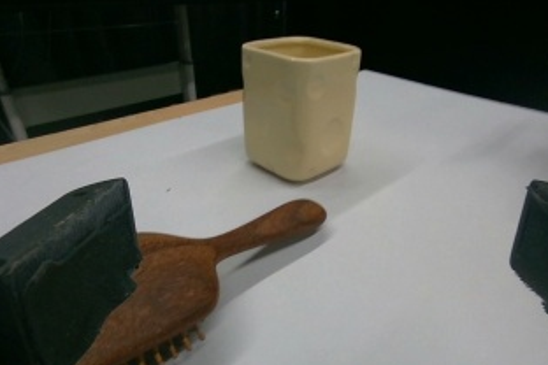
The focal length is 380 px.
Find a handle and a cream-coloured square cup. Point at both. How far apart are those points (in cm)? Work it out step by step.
Handle: pixel (297, 218), depth: about 26.6 cm
Cream-coloured square cup: pixel (299, 69), depth: about 28.9 cm
Offset across the image: about 11.3 cm
Depth offset = 28.9 - 26.6 = 2.3 cm
Total distance = sqrt(offset across the image^2 + depth offset^2) = sqrt(11.3^2 + 2.3^2) = 11.5 cm
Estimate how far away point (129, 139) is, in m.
0.421
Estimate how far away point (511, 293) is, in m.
0.246
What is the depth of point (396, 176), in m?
0.374
